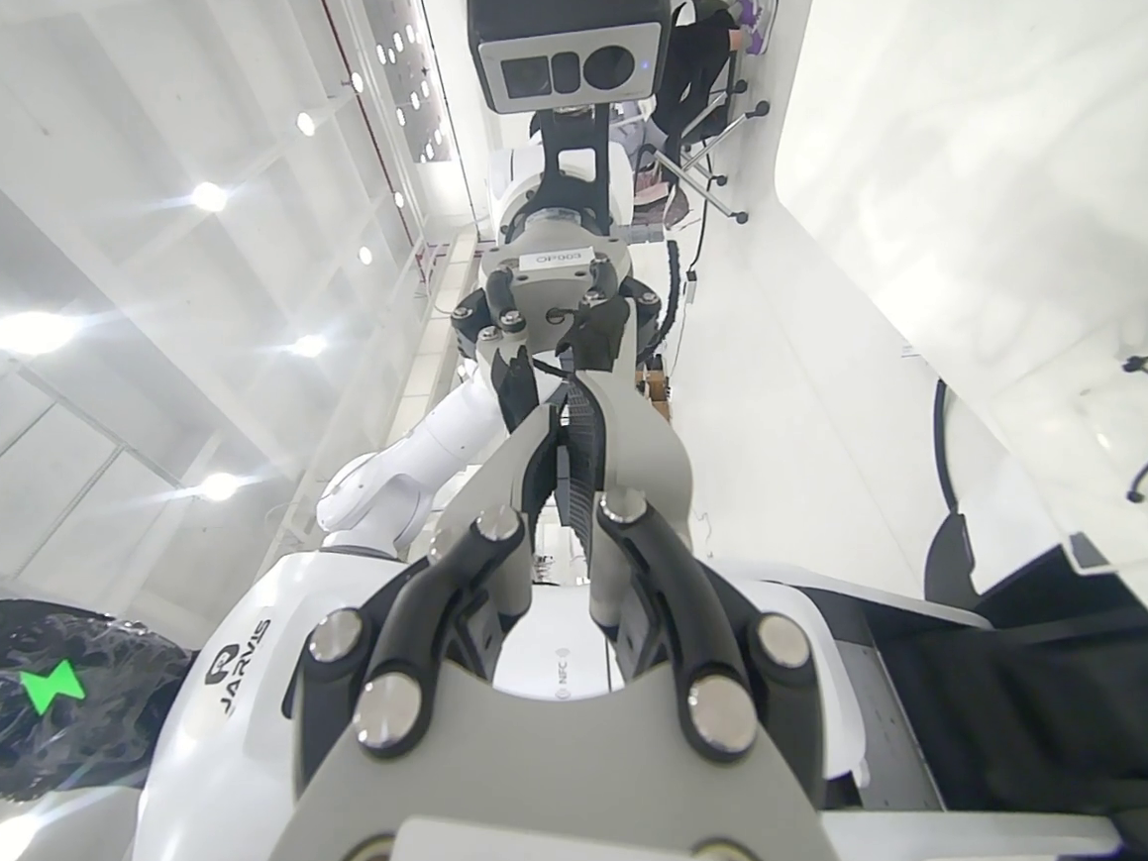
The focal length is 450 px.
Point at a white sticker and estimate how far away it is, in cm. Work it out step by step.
Position in the image: (552, 259)
Edges: (519, 263), (593, 255)
Size in pixels = sqrt((593 - 519)^2 + (263 - 255)^2) = 74 px
Actual size ≈ 3.4 cm
Depth = focal length * actual size / size in pixels = 450 * 3.4 / 74 = 20.7 cm
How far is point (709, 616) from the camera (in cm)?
7.0
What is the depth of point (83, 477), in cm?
325.3
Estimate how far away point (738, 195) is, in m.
2.561
